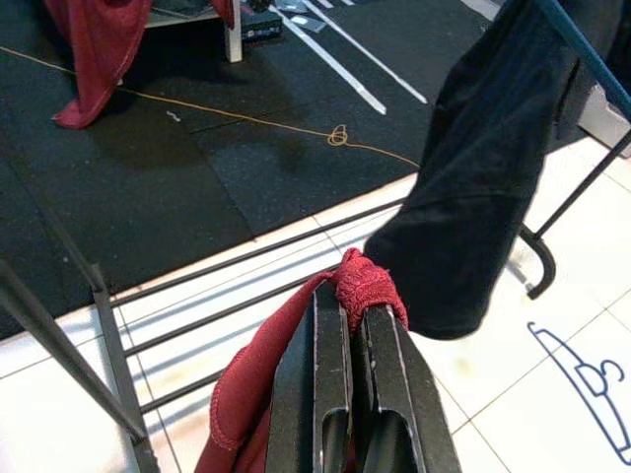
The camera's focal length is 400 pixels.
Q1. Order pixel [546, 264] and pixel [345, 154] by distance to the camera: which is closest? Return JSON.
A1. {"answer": "pixel [546, 264]"}

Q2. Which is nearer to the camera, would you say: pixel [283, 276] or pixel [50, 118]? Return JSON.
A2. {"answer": "pixel [283, 276]"}

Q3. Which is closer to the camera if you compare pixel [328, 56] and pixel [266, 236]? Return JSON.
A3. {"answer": "pixel [266, 236]"}

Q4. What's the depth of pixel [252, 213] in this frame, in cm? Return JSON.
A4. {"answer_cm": 108}

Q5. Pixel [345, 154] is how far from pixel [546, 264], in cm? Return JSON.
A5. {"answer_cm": 65}

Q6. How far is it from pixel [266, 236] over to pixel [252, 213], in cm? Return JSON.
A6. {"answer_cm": 8}

